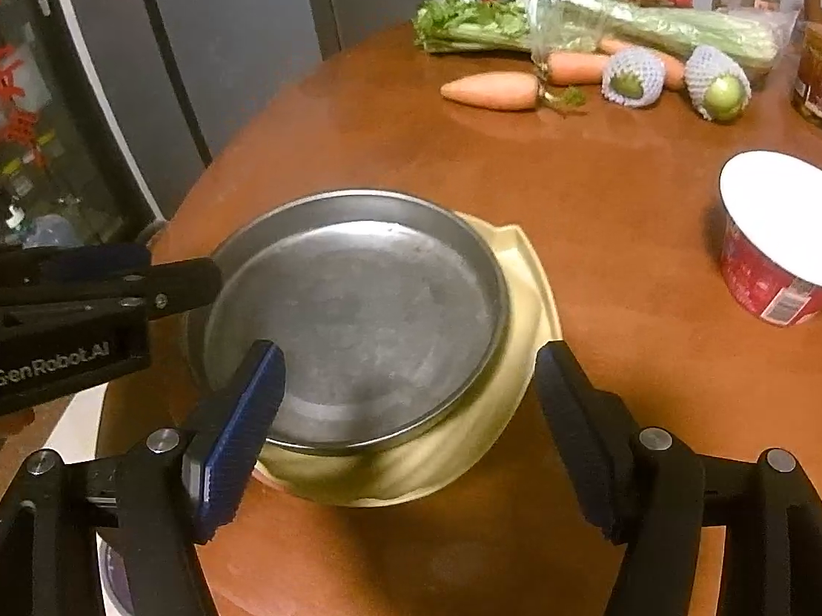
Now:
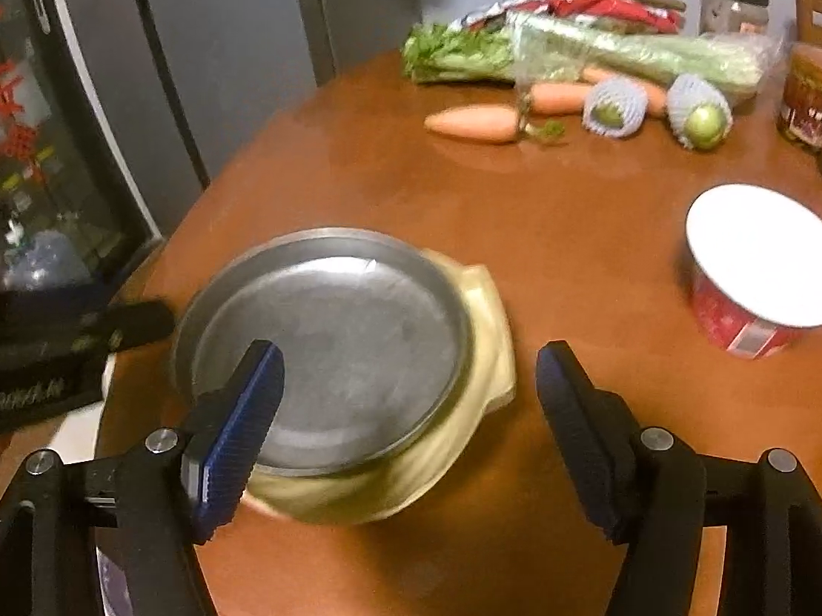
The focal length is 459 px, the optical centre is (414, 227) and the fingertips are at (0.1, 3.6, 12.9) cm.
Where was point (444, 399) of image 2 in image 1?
[484, 364]
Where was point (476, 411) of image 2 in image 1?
[523, 372]
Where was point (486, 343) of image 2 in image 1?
[524, 305]
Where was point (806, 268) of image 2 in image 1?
out of view
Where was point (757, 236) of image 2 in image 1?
[787, 200]
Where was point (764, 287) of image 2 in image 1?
[801, 248]
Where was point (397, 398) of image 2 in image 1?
[430, 366]
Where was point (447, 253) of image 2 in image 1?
[474, 215]
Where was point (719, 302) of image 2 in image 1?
[753, 266]
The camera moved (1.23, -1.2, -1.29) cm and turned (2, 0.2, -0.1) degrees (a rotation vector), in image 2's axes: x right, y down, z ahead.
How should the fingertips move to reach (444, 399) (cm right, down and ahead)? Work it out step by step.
In image 1: (484, 364)
Lens distortion: small
Without the rotation = (484, 364) rotated by (-2, -0.2, 0.1) degrees = (483, 382)
Parallax in x = 483 - 444 = 39 px
Pixels from centre = 483 - 414 = 69 px
Depth = (focal length * move right - pixels from centre * move ahead) / parallax = (459 * 1.23 - 69 * (-1.29)) / 39 = (564.57 - (-89.01)) / 39 = 653.58 / 39 = 16.8 cm
Right of the camera ~ 1.1 cm
Down from the camera ~ 6.6 cm
From the fingertips = (right, down, depth) - fingertips = (1.1, 6.6, 16.8) - (0.1, 3.6, 12.9) = (1.0, 3.0, 3.9) cm
Is that point where the fingertips would close? no
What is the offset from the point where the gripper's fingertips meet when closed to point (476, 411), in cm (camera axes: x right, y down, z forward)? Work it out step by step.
In image 1: (523, 372)
Lens distortion: small
Without the rotation = (523, 372) rotated by (-2, -0.2, 0.1) degrees = (522, 390)
Parallax in x = 522 - 476 = 46 px
Pixels from centre = 522 - 414 = 108 px
Depth = (focal length * move right - pixels from centre * move ahead) / parallax = (459 * 1.23 - 108 * (-1.29)) / 46 = (564.57 - (-139.32)) / 46 = 703.89 / 46 = 15.3 cm
Right of the camera ~ 2.2 cm
Down from the camera ~ 6.5 cm
From the fingertips = (right, down, depth) - fingertips = (2.2, 6.5, 15.3) - (0.1, 3.6, 12.9) = (2.1, 2.9, 2.4) cm
Is that point where the fingertips would close? no
